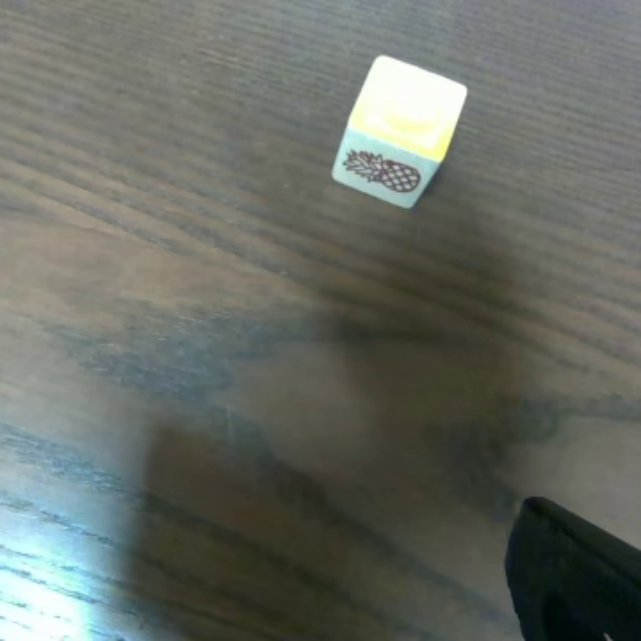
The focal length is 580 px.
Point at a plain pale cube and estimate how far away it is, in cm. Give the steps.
Pixel: (410, 100)
Endpoints: (374, 194), (423, 70)
Size in the image = sqrt((423 - 374)^2 + (194 - 70)^2) = 133 px
Real size: about 4.0 cm
Distance = focal length * real size / size in the image = 580 * 4.0 / 133 = 17.4 cm
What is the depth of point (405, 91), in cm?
17.1
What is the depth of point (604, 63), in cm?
21.6
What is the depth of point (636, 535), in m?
0.167
